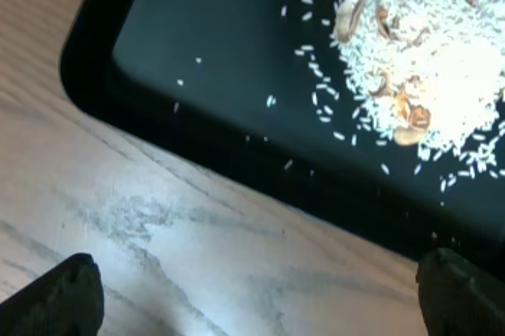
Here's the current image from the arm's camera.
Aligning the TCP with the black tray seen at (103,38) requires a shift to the left.
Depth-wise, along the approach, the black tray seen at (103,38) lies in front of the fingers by 164 millimetres.
